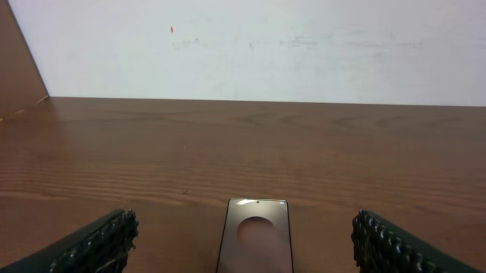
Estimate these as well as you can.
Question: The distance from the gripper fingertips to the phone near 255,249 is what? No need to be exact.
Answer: 8 inches

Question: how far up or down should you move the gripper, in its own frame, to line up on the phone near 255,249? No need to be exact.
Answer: down by 6 inches

